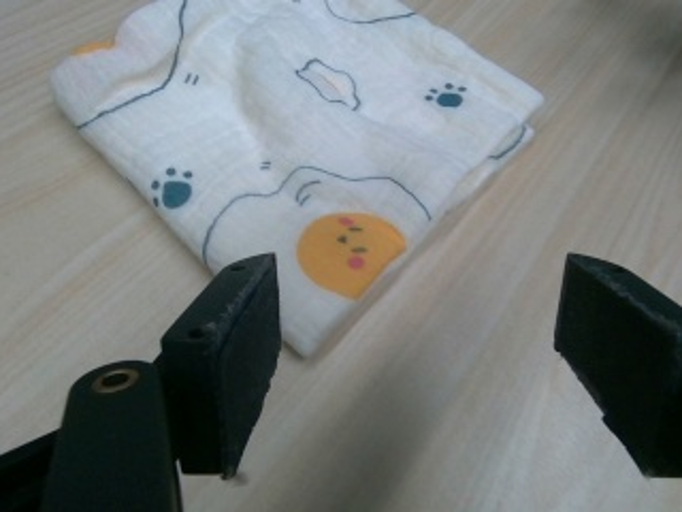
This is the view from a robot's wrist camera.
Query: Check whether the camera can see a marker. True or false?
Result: False.
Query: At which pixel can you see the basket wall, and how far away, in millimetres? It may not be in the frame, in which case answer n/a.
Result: n/a
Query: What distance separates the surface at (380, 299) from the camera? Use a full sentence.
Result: The surface at (380, 299) lies at roughly 156 mm from the camera.
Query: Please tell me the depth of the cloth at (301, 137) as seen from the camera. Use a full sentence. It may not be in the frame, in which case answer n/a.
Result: The distance between the lens and the cloth at (301, 137) is 170 mm.
